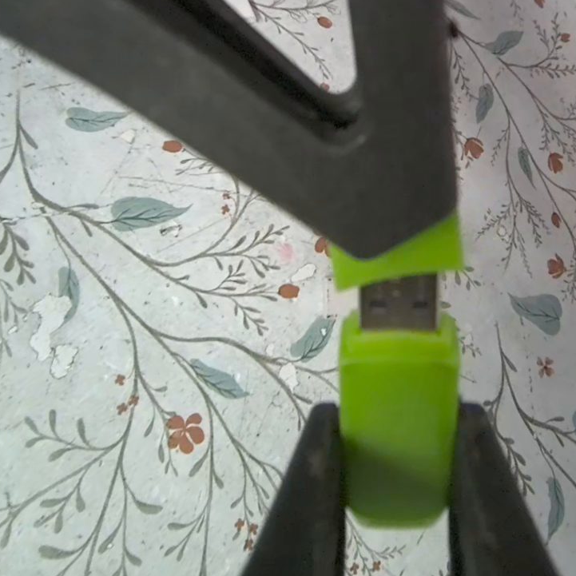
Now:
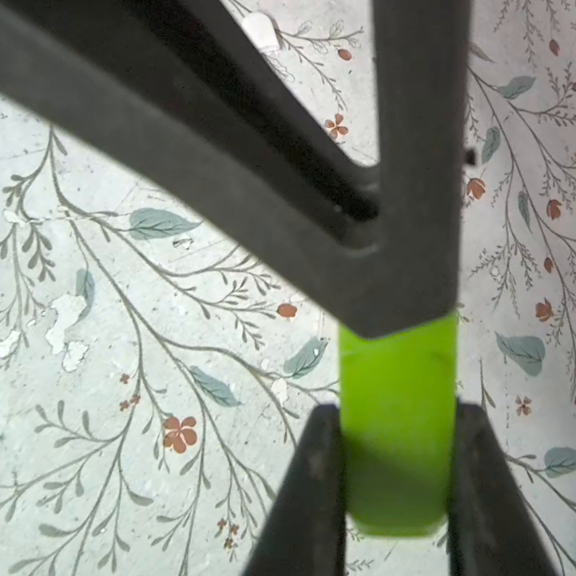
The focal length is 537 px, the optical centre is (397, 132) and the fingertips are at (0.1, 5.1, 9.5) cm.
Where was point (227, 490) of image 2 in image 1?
[242, 488]
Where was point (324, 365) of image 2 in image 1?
[332, 345]
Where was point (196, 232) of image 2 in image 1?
[184, 217]
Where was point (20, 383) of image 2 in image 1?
[5, 395]
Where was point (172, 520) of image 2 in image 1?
[185, 526]
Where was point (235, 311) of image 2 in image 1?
[233, 297]
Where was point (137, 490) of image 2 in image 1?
[143, 498]
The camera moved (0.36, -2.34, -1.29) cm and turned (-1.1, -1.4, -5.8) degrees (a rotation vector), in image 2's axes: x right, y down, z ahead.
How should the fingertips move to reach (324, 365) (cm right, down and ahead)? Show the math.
Match in image 1: (332, 345)
Lens distortion: small
With the camera's turn undone = (332, 345) rotated by (1.1, 1.4, 5.8) degrees = (325, 326)
Disparity in y = 326 − 365 = -39 px
Pixels from centre = 326 − 132 = 194 px
Depth = (focal length × move down − pixels from centre × move ahead) ÷ disparity = (537 × (-2.34) − 194 × (-1.29)) ÷ (-39) = (-1256.58 − (-250.26)) ÷ (-39) = -1006.32 ÷ (-39) = 25.8 cm
Right of the camera ≈ -3.5 cm
Down from the camera ≈ 10.5 cm
From the fingertips = (right, down, depth) − fingertips = (-3.5, 10.5, 25.8) − (0.1, 5.1, 9.5) = (-3.6, 5.4, 16.3) cm
Would the fingertips close on that exact spot? no
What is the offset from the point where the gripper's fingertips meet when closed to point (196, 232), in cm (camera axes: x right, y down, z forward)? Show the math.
Match in image 1: (184, 217)
Lens distortion: small
With the camera's turn undone = (184, 217) rotated by (1.1, 1.4, 5.8) degrees = (193, 185)
Disparity in y = 185 − 232 = -47 px
Pixels from centre = 185 − 132 = 53 px
Depth = (focal length × move down − pixels from centre × move ahead) ÷ disparity = (537 × (-2.34) − 53 × (-1.29)) ÷ (-47) = (-1256.58 − (-68.37)) ÷ (-47) = -1188.21 ÷ (-47) = 25.3 cm
Right of the camera ≈ -9.5 cm
Down from the camera ≈ 4.4 cm
From the fingertips = (right, down, depth) − fingertips = (-9.5, 4.4, 25.3) − (0.1, 5.1, 9.5) = (-9.6, -0.7, 15.8) cm
Would the fingertips close on that exact spot? no
